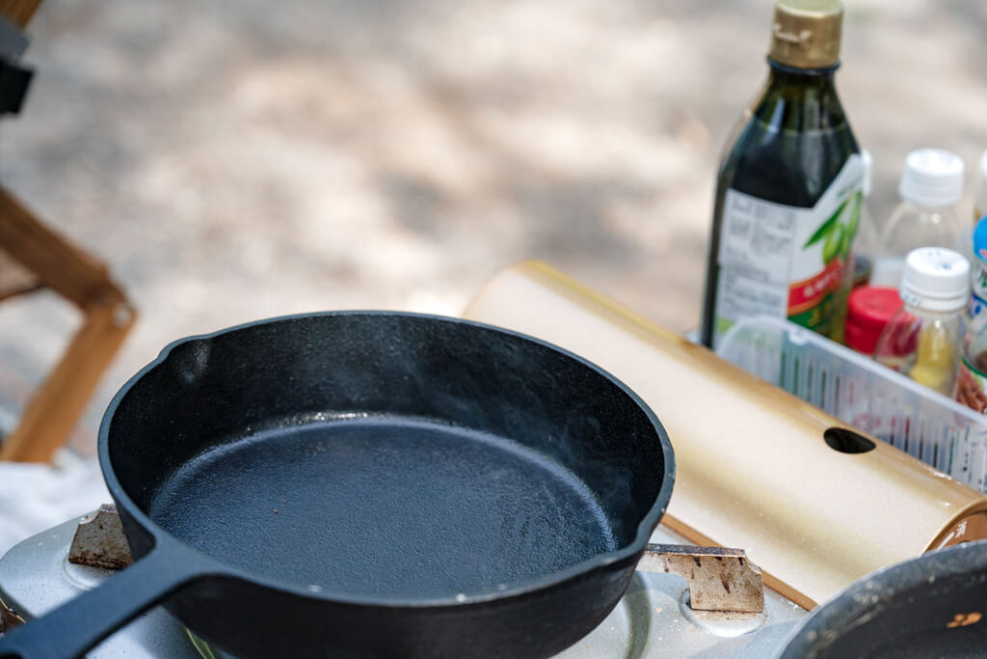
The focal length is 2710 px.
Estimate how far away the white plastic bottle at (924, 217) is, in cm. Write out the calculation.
Opposite edges: (927, 148), (896, 287)
True size ≈ 7.5 cm
Apparent size = √((927 - 896)² + (287 - 148)²) = 142 px
Depth = focal length × true size / apparent size = 2710 × 7.5 / 142 = 143.1 cm
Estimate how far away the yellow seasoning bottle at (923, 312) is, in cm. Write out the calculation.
Opposite edges: (948, 248), (915, 382)
True size ≈ 6.9 cm
Apparent size = √((948 - 915)² + (382 - 248)²) = 138 px
Depth = focal length × true size / apparent size = 2710 × 6.9 / 138 = 135.5 cm
